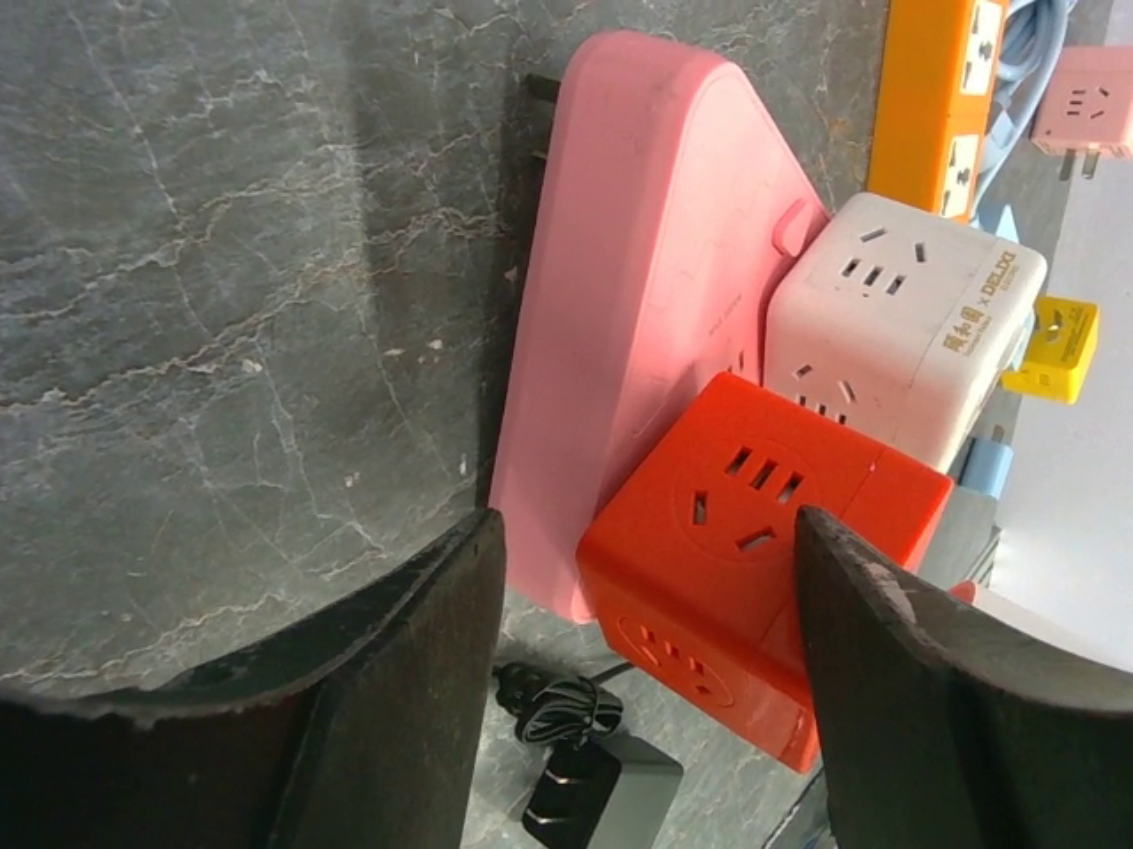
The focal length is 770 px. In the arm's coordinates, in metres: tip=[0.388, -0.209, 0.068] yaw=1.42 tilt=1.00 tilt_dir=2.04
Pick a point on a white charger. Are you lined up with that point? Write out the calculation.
White charger: at (901, 305)
Going straight down, the gripper lands at: (454, 449)
Error right in the image ≈ 0.090 m
Error up in the image ≈ 0.029 m
Image right, in the arm's axes = (cos(yaw), sin(yaw)) = (cos(1.42), sin(1.42)) = (0.150, 0.989)
Image up, in the arm's axes = (-sin(yaw), cos(yaw)) = (-0.989, 0.150)
Move = error right × image right + error up × image up = 0.090 × (0.150, 0.989) + 0.029 × (-0.989, 0.150) = (-0.015, 0.093) m
Goal = tip + move = (0.388, -0.209) + (-0.015, 0.093) = (0.373, -0.116) m
Distance to move = √((-0.015)² + 0.093²) = 0.094 m
Lined up (within 0.02 m)? 0.094 ≥ 0.02, so no
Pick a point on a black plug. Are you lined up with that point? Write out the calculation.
Black plug: at (609, 782)
Going straight down, the gripper lands at: (454, 449)
Error right in the image ≈ 0.031 m
Error up in the image ≈ -0.120 m
Image right, in the arm's axes = (cos(yaw), sin(yaw)) = (cos(1.42), sin(1.42)) = (0.150, 0.989)
Image up, in the arm's axes = (-sin(yaw), cos(yaw)) = (-0.989, 0.150)
Move = error right × image right + error up × image up = 0.031 × (0.150, 0.989) + (-0.120) × (-0.989, 0.150) = (0.123, 0.013) m
Goal = tip + move = (0.388, -0.209) + (0.123, 0.013) = (0.511, -0.196) m
Distance to move = √(0.123² + 0.013²) = 0.124 m
Lined up (within 0.02 m)? 0.124 ≥ 0.02, so no
